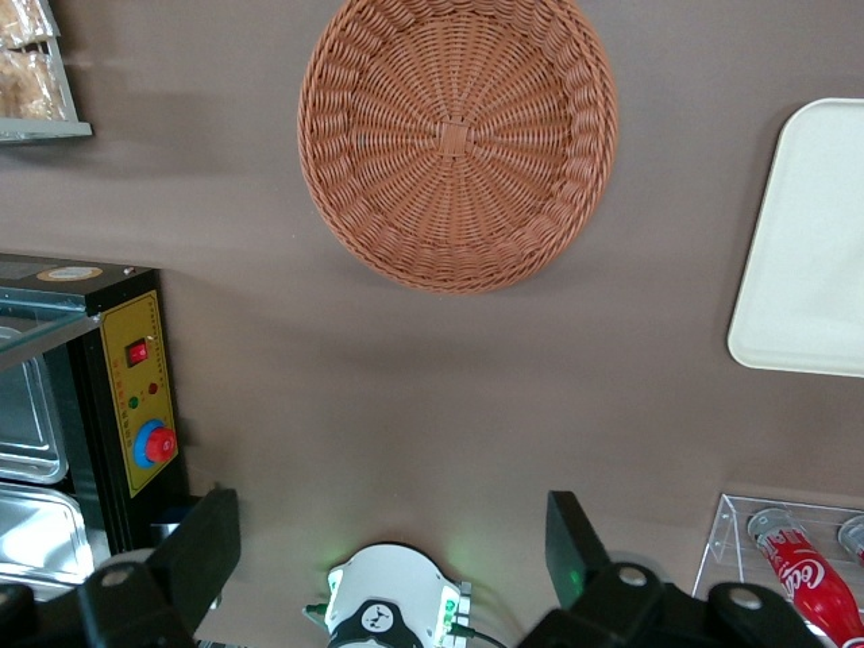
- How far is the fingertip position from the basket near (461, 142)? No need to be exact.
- 17 in
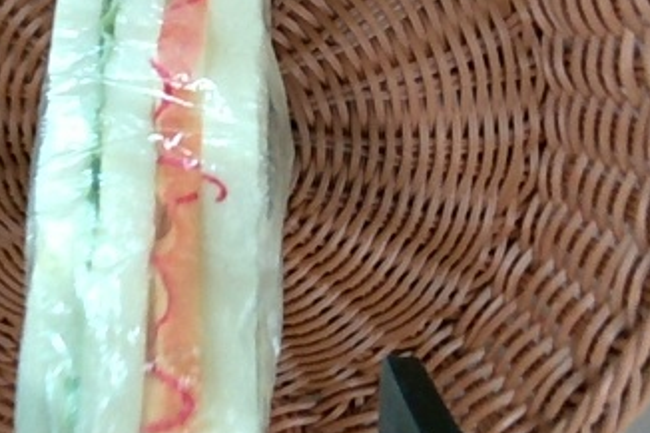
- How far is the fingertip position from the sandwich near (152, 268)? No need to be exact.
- 1 in
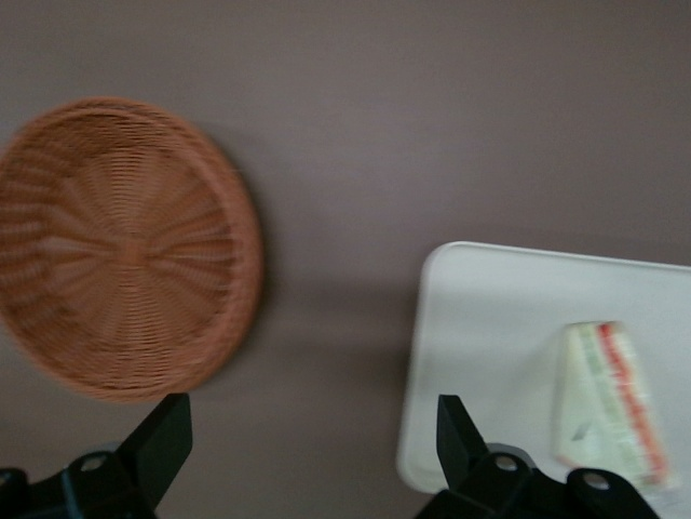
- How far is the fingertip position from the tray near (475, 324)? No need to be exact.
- 12 in
